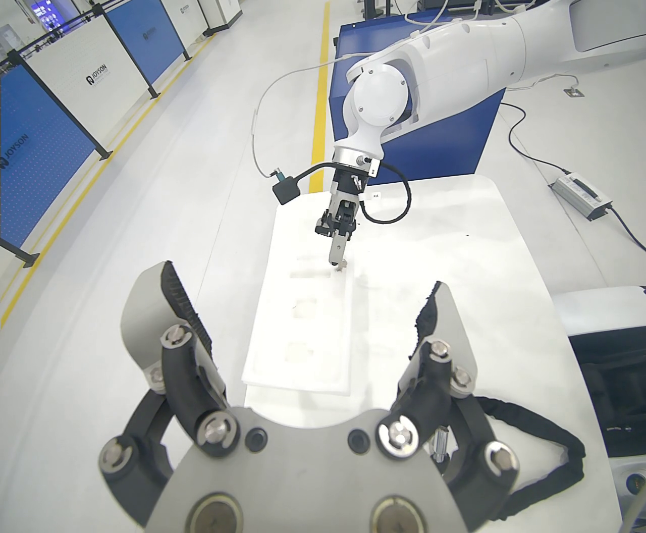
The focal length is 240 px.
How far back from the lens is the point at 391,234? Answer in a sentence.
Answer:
The camera depth at the point at 391,234 is 0.60 meters.
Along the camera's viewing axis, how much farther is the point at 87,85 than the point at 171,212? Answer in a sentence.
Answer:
Compared with the point at 171,212, the point at 87,85 is farther from the lens by 0.58 meters.
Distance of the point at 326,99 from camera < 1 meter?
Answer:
No.
